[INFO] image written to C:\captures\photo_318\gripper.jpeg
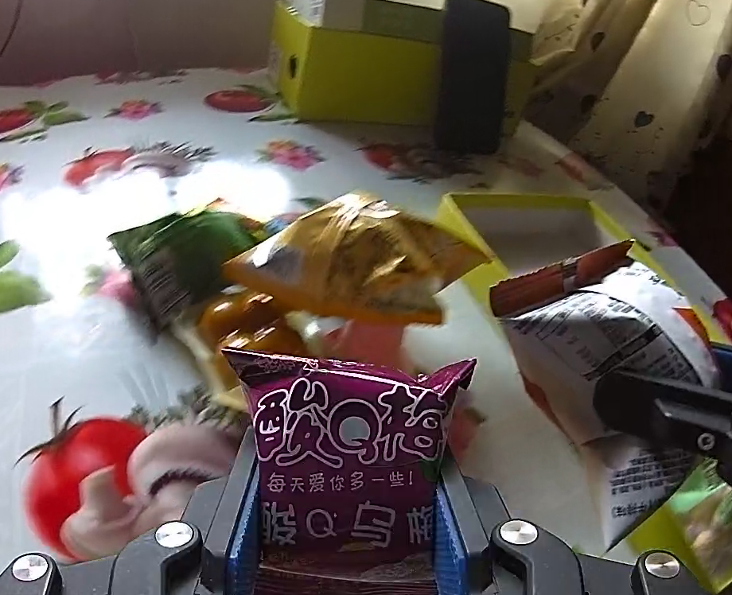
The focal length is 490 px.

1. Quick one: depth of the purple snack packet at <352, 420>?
Approximately 97 mm.
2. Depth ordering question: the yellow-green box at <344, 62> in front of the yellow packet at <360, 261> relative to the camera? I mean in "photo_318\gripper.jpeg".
no
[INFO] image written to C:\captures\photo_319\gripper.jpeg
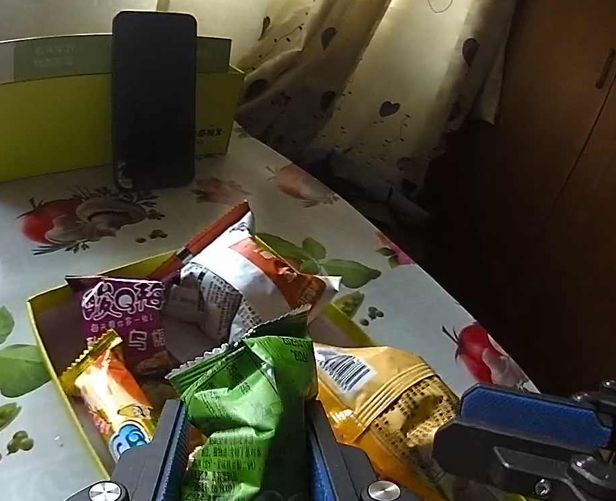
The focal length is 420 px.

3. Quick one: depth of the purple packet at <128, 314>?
Close to 177 mm.
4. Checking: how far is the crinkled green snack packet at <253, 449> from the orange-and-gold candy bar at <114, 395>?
Approximately 86 mm.
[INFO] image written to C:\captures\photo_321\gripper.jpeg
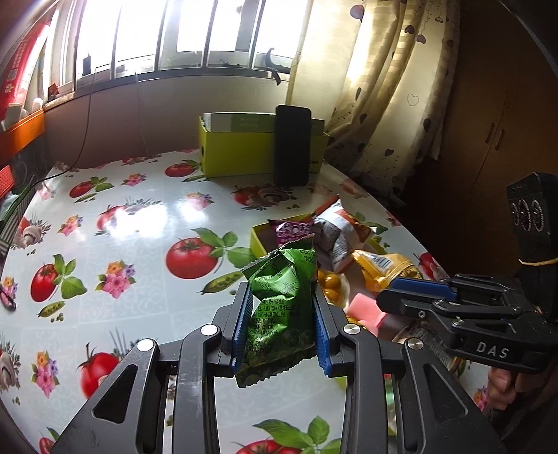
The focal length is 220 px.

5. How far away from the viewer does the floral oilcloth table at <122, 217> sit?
Looks like 280 mm.
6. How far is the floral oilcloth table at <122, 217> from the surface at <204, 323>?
Best guess: 229 mm.
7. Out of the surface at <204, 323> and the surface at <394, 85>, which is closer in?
Closer: the surface at <204, 323>
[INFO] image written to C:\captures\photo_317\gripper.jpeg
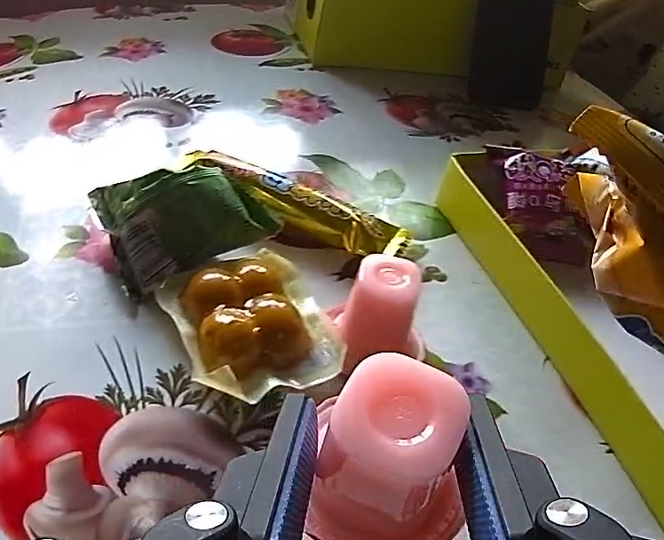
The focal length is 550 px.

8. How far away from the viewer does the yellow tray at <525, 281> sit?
The depth is 250 mm.
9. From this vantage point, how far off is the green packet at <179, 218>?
Estimated at 237 mm.
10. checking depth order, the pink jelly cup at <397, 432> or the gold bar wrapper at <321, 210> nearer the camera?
It looks like the pink jelly cup is nearer.
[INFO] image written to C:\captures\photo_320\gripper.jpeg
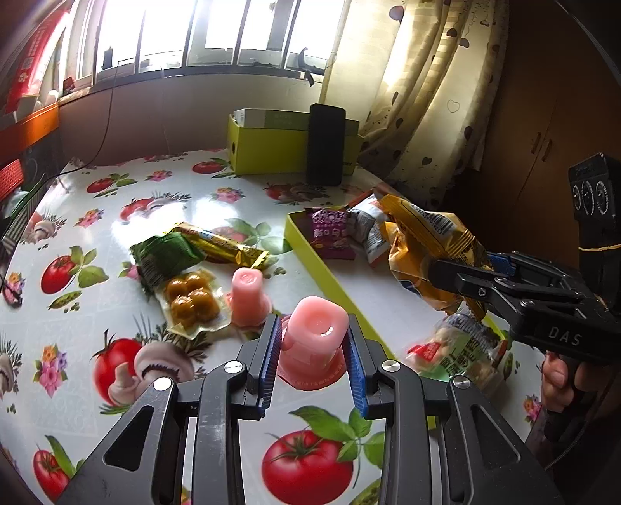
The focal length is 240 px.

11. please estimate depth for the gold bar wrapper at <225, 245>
Depth: 247 mm.
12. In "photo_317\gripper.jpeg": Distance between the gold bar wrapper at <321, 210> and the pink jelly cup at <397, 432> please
Somewhere around 182 mm.
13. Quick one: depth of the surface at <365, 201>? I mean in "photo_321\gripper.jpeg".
About 431 mm from the camera.
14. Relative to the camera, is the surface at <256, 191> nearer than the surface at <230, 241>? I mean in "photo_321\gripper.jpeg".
no
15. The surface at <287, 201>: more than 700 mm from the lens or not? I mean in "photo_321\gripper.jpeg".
no
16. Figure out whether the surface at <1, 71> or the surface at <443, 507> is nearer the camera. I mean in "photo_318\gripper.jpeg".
The surface at <443, 507> is nearer the lens.
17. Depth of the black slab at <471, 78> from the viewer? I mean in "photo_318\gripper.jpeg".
It's roughly 443 mm from the lens.
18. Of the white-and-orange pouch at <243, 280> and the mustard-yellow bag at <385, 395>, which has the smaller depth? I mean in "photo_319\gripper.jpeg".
The mustard-yellow bag is closest.
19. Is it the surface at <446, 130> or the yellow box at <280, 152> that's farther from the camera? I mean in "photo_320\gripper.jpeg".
That would be the surface at <446, 130>.
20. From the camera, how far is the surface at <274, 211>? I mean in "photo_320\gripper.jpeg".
Estimated at 350 mm.
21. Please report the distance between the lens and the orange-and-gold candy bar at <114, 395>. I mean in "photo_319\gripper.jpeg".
Roughly 144 mm from the viewpoint.
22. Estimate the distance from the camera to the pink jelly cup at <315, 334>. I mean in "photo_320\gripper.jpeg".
The pink jelly cup at <315, 334> sits about 94 mm away.
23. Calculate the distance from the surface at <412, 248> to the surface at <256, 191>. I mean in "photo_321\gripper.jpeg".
Estimated: 311 mm.
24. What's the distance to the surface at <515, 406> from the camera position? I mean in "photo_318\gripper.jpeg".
240 mm, roughly.
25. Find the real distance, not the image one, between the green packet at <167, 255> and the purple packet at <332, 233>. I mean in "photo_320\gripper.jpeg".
My estimate is 183 mm.
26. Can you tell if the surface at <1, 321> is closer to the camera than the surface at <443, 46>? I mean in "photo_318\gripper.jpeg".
yes
